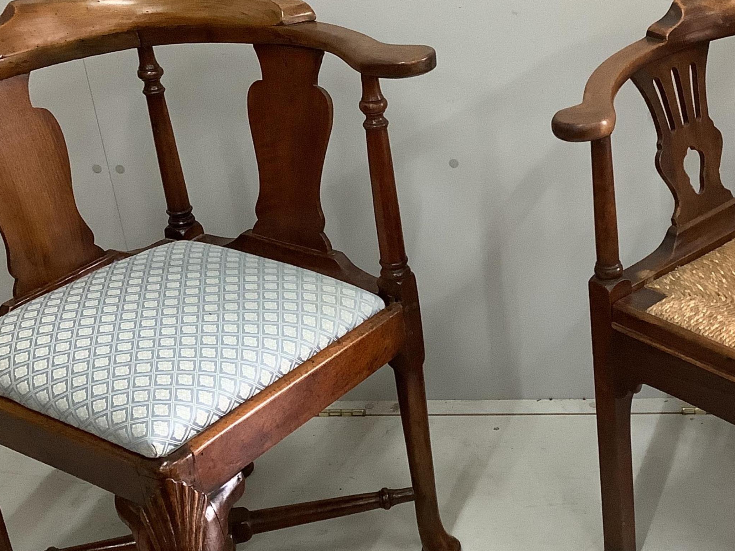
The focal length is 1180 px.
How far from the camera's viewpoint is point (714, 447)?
2049 millimetres

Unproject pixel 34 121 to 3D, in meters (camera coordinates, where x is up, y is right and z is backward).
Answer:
(0.22, -0.47, -1.76)

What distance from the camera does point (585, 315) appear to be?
85.2 inches

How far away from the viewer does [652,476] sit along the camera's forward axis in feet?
6.59

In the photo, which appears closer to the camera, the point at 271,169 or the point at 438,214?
the point at 271,169

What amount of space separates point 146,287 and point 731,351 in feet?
2.58

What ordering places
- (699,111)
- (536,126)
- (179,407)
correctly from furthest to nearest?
(536,126)
(699,111)
(179,407)

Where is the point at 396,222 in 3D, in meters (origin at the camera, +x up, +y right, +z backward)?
(0.07, 0.04, -1.64)

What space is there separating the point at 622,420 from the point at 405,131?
0.67 m

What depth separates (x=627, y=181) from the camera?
6.68 ft

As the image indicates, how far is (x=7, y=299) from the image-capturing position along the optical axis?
7.90 ft

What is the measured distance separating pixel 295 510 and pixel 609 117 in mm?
864

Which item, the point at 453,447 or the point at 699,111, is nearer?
the point at 699,111

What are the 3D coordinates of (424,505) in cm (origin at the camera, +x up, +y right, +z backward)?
(-36, 9, -184)

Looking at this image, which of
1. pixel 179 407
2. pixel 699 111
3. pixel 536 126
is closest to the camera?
pixel 179 407

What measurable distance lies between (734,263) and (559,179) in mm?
496

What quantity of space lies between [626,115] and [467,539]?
0.76 m

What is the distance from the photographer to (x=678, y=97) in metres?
1.68

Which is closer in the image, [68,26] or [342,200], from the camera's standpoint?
[68,26]

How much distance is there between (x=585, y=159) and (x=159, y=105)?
72 centimetres

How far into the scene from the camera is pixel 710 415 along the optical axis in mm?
2164

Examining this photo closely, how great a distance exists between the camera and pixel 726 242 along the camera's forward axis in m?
1.69

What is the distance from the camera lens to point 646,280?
160 centimetres
